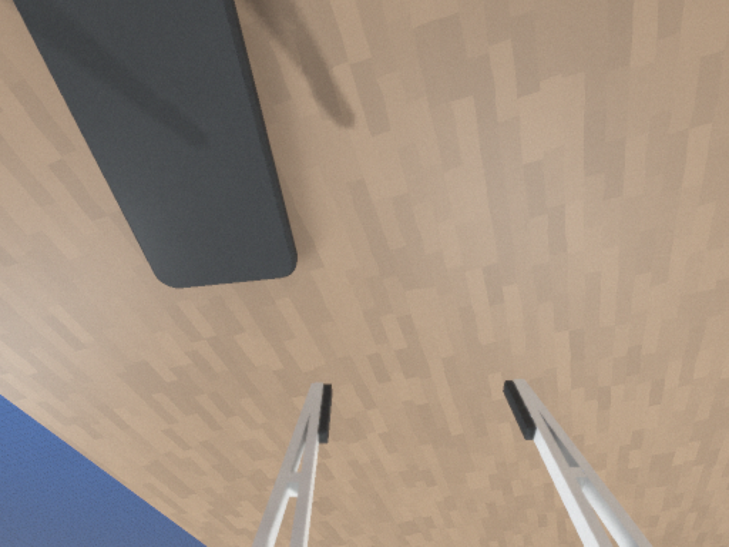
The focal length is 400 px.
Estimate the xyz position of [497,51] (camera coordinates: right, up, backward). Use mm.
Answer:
(49, 82, -148)

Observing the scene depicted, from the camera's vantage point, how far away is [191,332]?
0.227 metres

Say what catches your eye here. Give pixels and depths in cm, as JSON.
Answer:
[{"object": "phone", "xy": [172, 131], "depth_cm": 15.4}]

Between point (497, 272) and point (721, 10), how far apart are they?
0.417ft

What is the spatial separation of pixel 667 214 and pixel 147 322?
0.272 meters

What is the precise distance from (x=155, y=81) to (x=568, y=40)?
0.496 feet

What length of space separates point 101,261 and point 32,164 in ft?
0.166

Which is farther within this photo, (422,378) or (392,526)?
(392,526)

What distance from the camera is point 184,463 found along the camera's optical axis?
30.7 centimetres

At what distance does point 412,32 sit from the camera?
0.144 meters

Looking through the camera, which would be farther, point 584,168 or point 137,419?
point 137,419

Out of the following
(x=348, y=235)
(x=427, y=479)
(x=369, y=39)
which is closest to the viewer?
(x=369, y=39)

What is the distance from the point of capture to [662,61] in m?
0.151

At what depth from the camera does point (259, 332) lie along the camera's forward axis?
0.228 meters

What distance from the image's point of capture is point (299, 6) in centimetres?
13.9

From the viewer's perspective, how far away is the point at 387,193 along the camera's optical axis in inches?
7.07

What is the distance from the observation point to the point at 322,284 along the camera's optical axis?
20.9 centimetres

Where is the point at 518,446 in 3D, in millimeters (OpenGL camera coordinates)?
(117, -131, -301)
